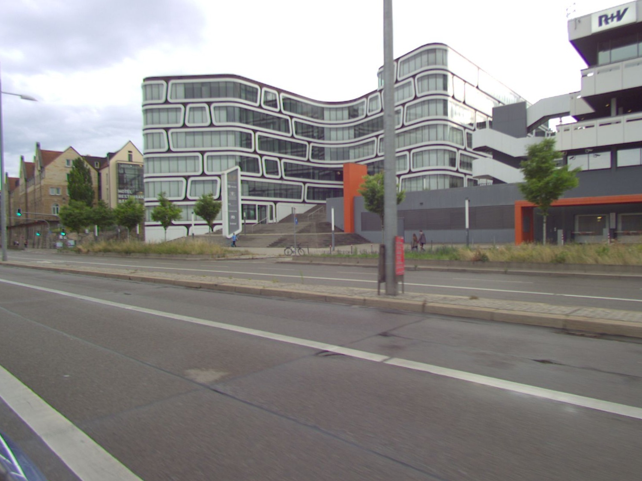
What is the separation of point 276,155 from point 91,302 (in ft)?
199

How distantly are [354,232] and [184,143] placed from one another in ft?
100

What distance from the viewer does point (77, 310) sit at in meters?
9.75

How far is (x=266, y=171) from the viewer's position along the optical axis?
67.9 metres

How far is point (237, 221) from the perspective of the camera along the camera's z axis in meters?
54.8

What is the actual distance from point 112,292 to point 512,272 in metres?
15.1

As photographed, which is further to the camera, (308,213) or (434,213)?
(308,213)

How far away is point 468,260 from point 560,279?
5.24 meters

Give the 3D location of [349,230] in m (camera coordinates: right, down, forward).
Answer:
(3.46, -1.25, 51.32)

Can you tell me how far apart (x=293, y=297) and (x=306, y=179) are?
6473 centimetres

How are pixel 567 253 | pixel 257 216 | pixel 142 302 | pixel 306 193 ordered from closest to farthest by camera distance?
pixel 142 302, pixel 567 253, pixel 257 216, pixel 306 193

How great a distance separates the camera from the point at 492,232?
40057 millimetres

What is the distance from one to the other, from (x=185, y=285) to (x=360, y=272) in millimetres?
8328

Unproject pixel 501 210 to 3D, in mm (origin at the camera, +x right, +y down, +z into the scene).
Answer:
(17023, -2729, 39419)

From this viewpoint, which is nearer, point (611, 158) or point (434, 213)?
point (611, 158)

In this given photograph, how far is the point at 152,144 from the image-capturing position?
214 feet

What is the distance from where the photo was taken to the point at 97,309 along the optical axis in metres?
9.50

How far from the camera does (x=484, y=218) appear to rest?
40.6m

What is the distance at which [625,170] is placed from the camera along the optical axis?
107 feet

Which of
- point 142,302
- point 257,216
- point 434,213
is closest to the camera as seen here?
point 142,302

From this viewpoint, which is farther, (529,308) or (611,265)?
(611,265)

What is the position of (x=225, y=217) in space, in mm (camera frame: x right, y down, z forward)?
(-11656, -2765, 53441)

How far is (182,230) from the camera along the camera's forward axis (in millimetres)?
64783
